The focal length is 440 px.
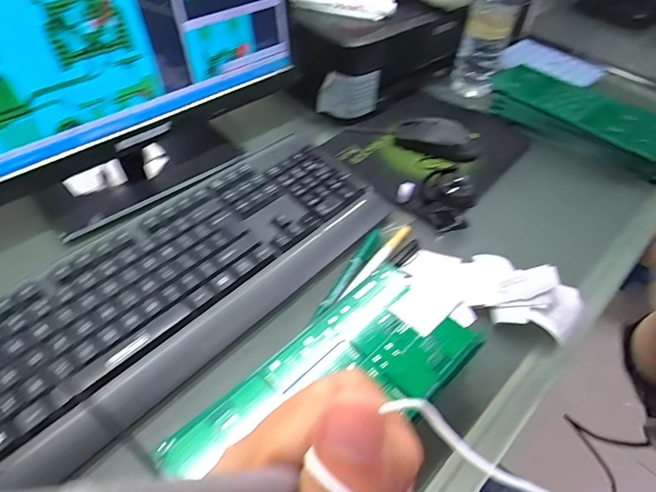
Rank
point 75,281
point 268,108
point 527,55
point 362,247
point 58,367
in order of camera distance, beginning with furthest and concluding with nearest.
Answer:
point 527,55 → point 268,108 → point 362,247 → point 75,281 → point 58,367

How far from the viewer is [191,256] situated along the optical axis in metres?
0.41

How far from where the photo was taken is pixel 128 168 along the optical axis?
57.4 centimetres

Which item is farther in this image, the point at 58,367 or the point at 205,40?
the point at 205,40

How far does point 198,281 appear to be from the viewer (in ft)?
1.31

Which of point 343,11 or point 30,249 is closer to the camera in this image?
point 30,249

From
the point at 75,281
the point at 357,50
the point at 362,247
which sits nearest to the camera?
the point at 75,281

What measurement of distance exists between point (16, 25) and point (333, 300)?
34.6 centimetres

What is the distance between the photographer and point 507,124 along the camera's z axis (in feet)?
2.03

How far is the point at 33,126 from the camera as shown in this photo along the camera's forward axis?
1.330ft

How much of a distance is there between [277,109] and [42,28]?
30.8 centimetres

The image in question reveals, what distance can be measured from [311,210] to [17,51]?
0.28m

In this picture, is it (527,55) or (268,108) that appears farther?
(527,55)

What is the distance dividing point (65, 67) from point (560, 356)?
0.51 metres

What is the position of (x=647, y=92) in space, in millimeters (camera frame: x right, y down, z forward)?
(531, -254, 718)

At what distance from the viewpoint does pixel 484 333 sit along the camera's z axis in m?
0.42

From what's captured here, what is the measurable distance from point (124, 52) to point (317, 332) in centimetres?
32.4

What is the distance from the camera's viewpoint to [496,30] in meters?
0.62

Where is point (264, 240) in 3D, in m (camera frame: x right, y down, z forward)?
(-0.063, -0.006, 0.441)

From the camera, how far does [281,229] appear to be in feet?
1.48

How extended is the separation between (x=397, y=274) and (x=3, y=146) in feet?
1.19

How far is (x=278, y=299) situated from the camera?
0.41 m

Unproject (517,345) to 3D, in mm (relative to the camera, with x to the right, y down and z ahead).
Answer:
(176, 92, 405)
